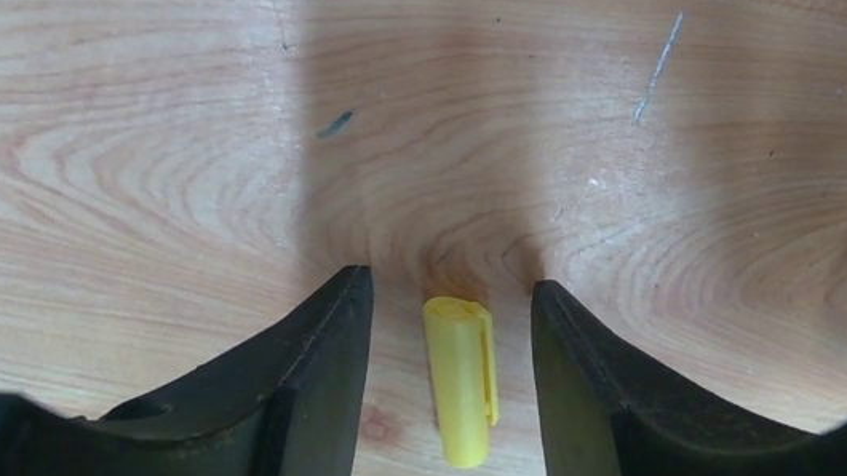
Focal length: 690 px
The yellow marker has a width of 14 mm.
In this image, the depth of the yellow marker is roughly 148 mm.
